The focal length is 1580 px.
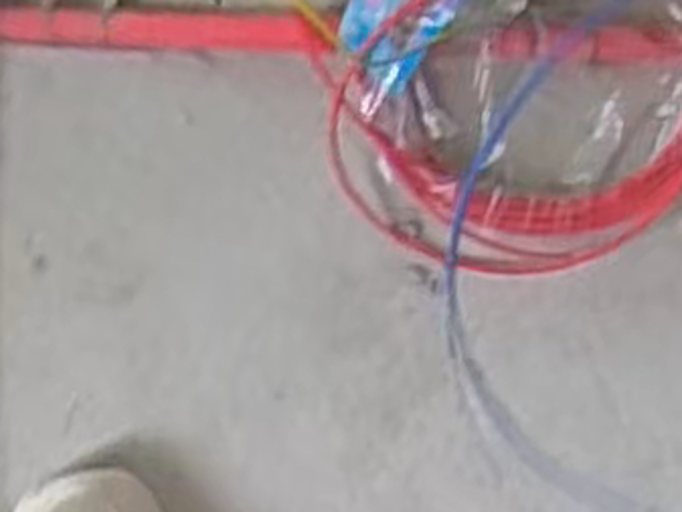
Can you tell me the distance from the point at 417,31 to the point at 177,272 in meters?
0.21

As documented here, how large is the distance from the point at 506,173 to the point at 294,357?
0.563 feet

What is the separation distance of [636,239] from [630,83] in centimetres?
9.3

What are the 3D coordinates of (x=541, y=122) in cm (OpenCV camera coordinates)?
(11.9, -8.0, 93.3)

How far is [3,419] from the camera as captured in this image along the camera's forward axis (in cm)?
97.7

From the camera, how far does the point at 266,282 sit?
0.96 m

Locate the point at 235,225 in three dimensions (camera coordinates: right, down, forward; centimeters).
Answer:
(-6.3, -1.8, 96.0)

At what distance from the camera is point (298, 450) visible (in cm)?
97.9

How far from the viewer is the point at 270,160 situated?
95.1 centimetres

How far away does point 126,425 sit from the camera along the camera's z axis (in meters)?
0.98

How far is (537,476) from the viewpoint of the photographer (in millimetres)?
964

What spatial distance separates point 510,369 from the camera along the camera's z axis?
958mm

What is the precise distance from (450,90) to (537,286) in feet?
0.43

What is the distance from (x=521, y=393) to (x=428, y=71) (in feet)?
0.68

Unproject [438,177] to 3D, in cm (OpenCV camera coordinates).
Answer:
(5.7, -4.6, 91.8)

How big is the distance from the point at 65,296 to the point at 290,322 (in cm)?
13.7

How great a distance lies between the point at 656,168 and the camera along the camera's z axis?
91.7cm

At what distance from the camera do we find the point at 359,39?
2.960ft
